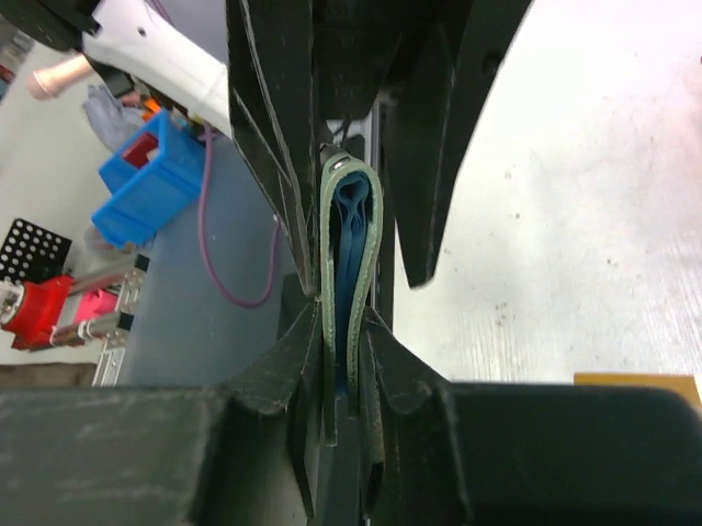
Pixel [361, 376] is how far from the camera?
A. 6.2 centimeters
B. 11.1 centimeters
B. 11.1 centimeters
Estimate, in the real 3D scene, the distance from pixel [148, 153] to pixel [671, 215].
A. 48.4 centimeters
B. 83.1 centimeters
B. 83.1 centimeters
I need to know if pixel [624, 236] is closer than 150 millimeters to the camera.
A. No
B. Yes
A. No
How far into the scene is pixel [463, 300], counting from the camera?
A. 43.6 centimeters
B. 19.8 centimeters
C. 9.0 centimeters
A. 43.6 centimeters
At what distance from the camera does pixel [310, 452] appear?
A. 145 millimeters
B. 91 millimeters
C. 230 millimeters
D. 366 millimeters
B. 91 millimeters
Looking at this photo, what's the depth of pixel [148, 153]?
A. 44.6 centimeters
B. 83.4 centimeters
B. 83.4 centimeters
